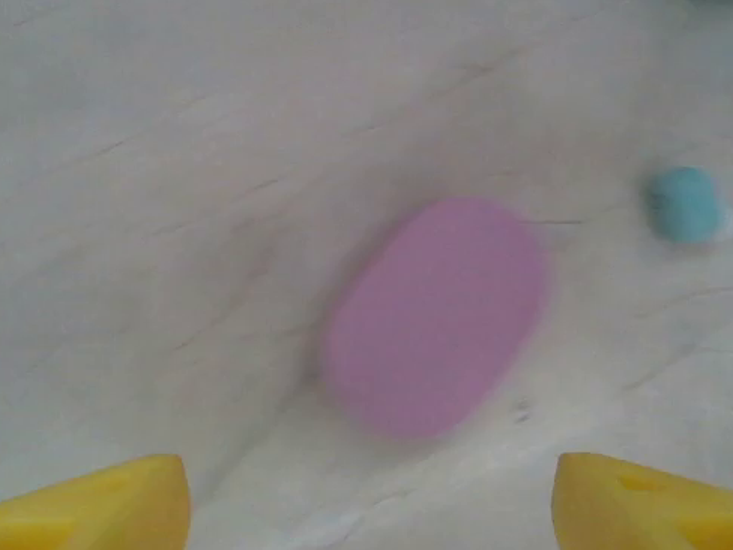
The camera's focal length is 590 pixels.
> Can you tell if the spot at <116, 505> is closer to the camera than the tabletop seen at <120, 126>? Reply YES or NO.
YES
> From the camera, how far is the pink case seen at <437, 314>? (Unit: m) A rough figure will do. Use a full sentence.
The pink case seen at <437, 314> sits 0.15 m from the camera.
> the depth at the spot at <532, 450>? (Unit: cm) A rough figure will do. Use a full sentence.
The estimated depth of the spot at <532, 450> from the camera is 16 cm.
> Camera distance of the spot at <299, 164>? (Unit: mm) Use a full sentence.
The depth of the spot at <299, 164> is 149 mm.
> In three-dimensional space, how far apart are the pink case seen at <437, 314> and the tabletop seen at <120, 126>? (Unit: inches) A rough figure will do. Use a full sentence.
Going straight from the pink case seen at <437, 314> to the tabletop seen at <120, 126> covers 4 in.
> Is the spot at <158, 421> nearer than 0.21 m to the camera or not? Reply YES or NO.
YES
